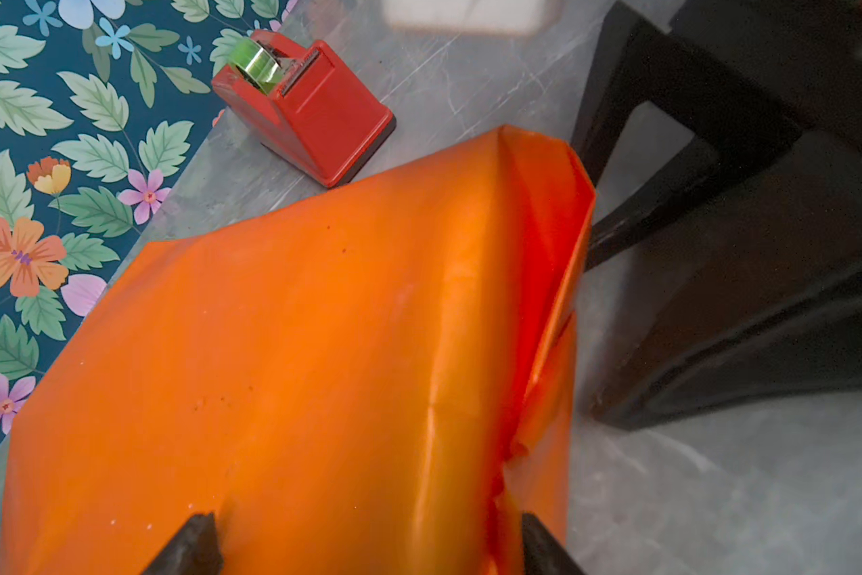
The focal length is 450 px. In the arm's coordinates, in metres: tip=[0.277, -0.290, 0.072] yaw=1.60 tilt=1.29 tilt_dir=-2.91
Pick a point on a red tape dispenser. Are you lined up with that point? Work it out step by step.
Red tape dispenser: at (304, 103)
Where the gripper would land if lowered vertically: (362, 543)
Offset right in the image ~ -0.037 m
Offset up in the image ~ 0.222 m
Image right, in the arm's axes = (cos(yaw), sin(yaw)) = (cos(1.60), sin(1.60)) = (-0.029, 1.000)
Image up, in the arm's axes = (-sin(yaw), cos(yaw)) = (-1.000, -0.029)
Move = offset right * image right + offset up * image up = -0.037 * (-0.029, 1.000) + 0.222 * (-1.000, -0.029) = (-0.221, -0.043) m
New position = tip + move = (0.277, -0.290) + (-0.221, -0.043) = (0.056, -0.333) m
Length of the move = sqrt((-0.221)**2 + (-0.043)**2) = 0.225 m
Lined up (within 0.02 m)? 0.225 >= 0.02, so no
